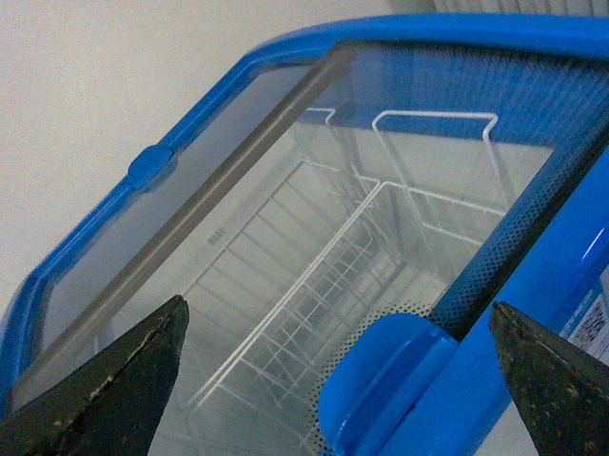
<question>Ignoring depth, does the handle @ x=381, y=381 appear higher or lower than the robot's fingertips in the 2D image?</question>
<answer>Lower</answer>
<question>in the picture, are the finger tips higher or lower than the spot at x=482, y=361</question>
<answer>Higher</answer>
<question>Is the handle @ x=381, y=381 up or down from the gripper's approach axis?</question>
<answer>Down</answer>
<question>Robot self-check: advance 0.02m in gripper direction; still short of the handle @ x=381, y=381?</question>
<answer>Yes</answer>
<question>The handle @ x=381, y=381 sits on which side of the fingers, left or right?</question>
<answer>Right</answer>
